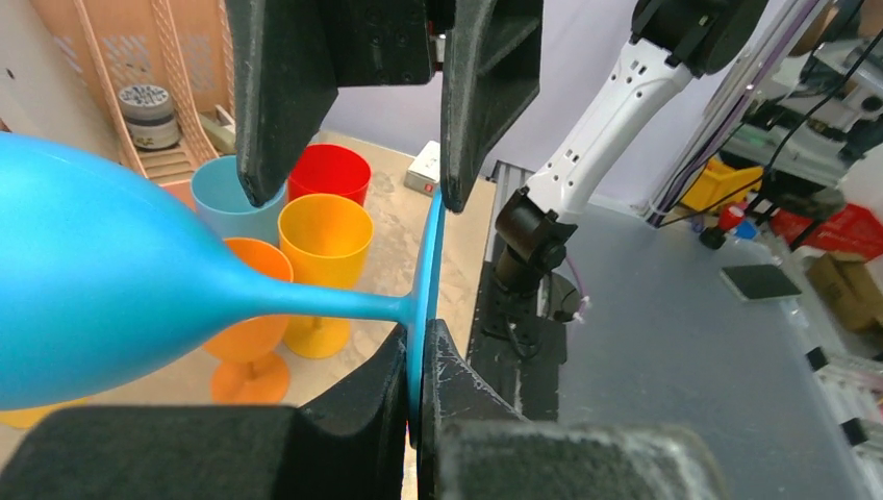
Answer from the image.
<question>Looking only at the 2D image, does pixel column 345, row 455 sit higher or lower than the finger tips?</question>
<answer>lower</answer>
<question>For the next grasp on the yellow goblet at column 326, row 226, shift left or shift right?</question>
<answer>left</answer>
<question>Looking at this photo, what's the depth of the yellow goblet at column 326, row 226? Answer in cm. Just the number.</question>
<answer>43.7</answer>
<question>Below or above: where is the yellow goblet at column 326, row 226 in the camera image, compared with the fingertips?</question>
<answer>above</answer>
